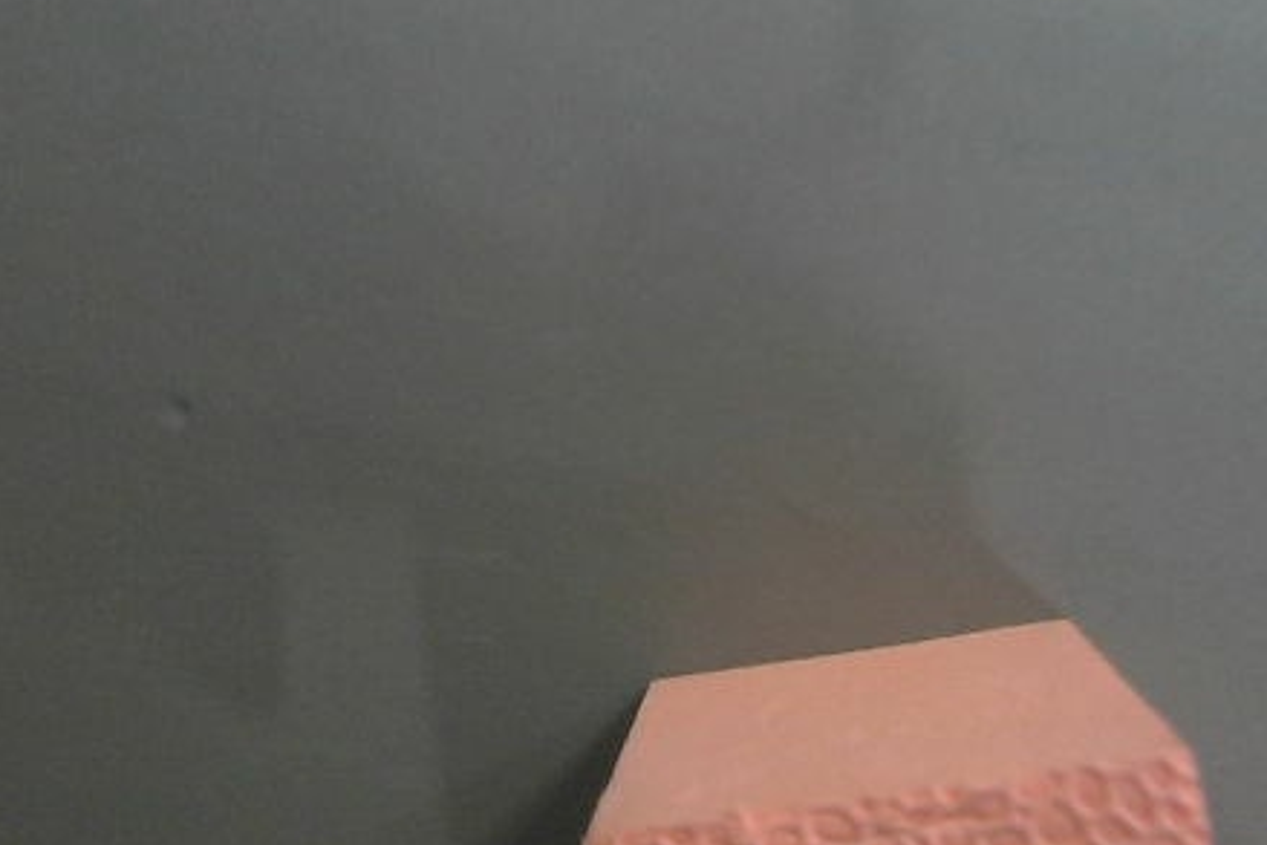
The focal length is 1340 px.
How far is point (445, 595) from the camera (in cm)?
18.9
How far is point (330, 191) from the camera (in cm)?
19.4
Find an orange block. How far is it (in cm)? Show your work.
Position in the image: (982, 777)
Edges: (616, 771), (1196, 771)
Size in the image = 1196 - 616 = 580 px
Physical size ≈ 6.2 cm
Distance = focal length · physical size / size in the image = 1340 · 6.2 / 580 = 14.3 cm
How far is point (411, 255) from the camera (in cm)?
19.3
